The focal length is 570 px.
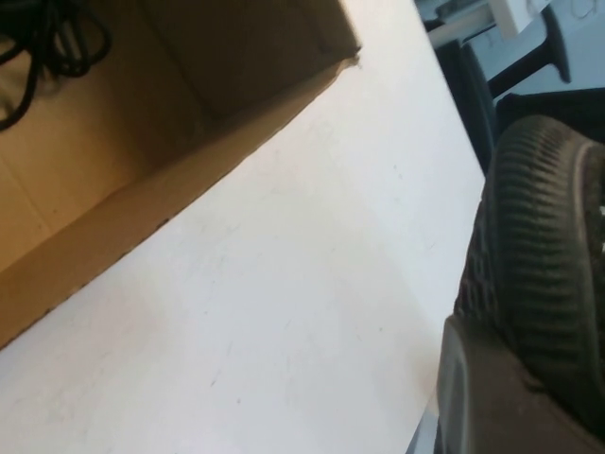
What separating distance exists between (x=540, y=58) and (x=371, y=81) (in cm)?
115.5

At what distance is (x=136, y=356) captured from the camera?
12.46 inches

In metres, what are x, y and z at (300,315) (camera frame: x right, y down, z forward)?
(0.001, 0.056, 0.428)

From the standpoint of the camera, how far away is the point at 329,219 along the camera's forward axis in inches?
19.03

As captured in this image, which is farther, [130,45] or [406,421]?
[406,421]

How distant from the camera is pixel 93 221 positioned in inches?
10.54

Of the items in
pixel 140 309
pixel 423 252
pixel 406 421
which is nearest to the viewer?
pixel 140 309

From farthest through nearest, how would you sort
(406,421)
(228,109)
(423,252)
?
(423,252), (406,421), (228,109)

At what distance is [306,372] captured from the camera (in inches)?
16.56

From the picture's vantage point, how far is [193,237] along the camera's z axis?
364 millimetres

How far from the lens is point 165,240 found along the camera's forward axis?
0.348 meters

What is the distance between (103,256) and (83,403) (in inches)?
5.19

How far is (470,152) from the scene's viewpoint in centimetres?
76.3

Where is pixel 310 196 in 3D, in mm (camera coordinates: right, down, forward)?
(9, -36, 469)

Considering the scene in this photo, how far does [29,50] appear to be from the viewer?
0.975ft

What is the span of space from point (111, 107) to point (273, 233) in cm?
14.6

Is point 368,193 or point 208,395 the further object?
point 368,193

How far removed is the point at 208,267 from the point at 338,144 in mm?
205

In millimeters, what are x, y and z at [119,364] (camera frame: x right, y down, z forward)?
(-96, 66, 308)

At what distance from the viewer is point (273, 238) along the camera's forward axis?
42.4 cm

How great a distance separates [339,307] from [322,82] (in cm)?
21.6

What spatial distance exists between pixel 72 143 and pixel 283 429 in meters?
0.227
